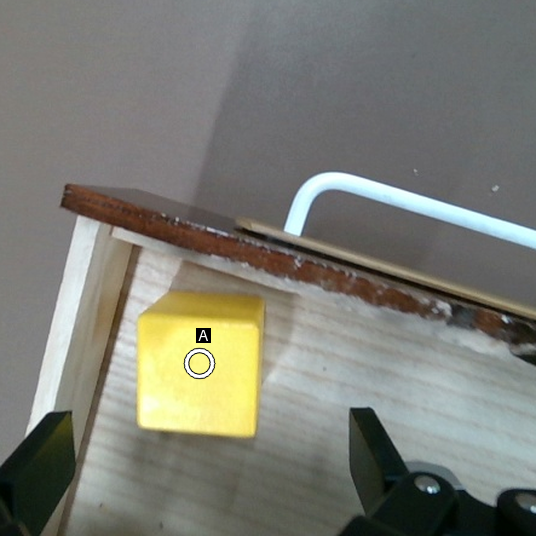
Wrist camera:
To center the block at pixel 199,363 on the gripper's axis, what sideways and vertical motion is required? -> 0.7 centimetres to the left; 1.0 centimetres up.
